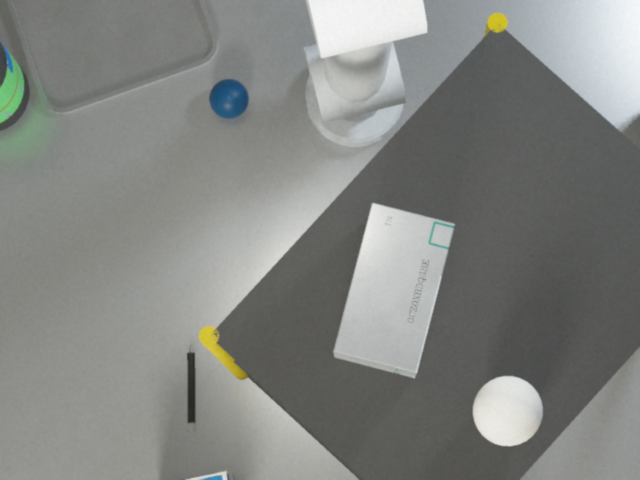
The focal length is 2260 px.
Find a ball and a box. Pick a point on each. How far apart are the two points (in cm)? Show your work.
Ball: at (507, 411), depth ≈ 182.0 cm
Box: at (393, 290), depth ≈ 181.2 cm
Offset in the image plane ≈ 13.4 cm
Depth offset = 182.0 - 181.2 = 0.8 cm
Total distance = sqrt(offset in the image plane^2 + depth offset^2) = sqrt(13.4^2 + 0.8^2) = 13.4 cm
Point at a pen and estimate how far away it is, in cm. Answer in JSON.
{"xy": [191, 389], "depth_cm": 240.4}
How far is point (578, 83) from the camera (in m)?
2.443
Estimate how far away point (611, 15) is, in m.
2.451
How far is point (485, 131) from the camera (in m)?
1.903
